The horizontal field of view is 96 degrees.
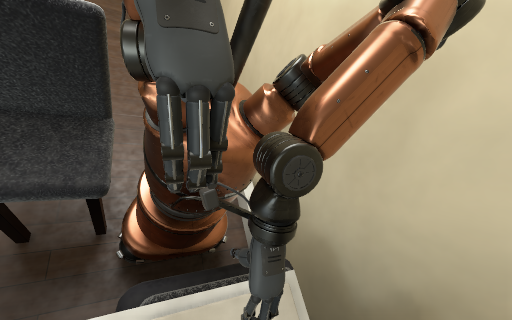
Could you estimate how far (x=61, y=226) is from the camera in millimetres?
1151

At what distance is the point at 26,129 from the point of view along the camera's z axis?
0.836 m

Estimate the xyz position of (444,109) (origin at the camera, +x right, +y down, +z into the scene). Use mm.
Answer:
(527, -141, 649)

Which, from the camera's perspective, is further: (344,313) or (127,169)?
(127,169)

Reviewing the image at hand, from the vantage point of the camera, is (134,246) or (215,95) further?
(134,246)

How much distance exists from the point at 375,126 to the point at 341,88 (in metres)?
0.668

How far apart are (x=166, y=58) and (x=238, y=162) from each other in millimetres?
477

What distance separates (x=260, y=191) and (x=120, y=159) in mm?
1461

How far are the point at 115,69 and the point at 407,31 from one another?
7.111ft

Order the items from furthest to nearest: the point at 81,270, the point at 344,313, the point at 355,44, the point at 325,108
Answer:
the point at 81,270, the point at 344,313, the point at 355,44, the point at 325,108

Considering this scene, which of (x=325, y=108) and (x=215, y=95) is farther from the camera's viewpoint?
(x=325, y=108)

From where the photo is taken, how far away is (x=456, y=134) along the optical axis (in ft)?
2.045

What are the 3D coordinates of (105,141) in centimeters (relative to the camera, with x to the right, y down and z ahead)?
(-60.7, -7.5, 93.6)

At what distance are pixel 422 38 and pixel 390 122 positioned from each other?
1.944ft

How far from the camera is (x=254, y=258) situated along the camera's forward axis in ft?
0.988

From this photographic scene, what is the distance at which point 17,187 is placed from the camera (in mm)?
731

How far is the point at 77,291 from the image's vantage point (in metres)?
1.041

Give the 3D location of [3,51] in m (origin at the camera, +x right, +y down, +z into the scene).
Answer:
(-0.755, -0.324, 0.694)

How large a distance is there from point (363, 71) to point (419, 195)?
2.023ft

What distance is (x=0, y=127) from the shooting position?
80.6cm

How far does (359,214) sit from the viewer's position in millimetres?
882

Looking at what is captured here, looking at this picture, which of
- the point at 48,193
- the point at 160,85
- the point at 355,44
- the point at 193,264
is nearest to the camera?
the point at 160,85

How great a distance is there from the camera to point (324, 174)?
104.8 cm
